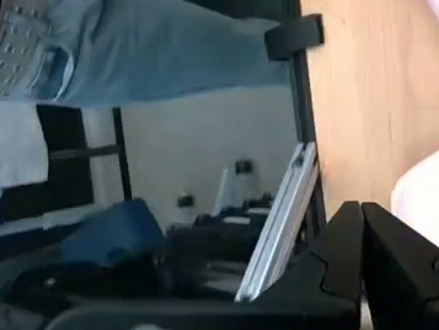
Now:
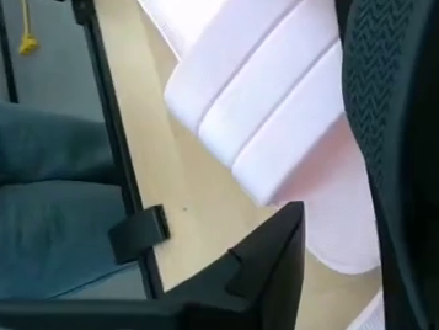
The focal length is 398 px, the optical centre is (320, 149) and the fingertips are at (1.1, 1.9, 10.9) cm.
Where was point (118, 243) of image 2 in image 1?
[273, 42]
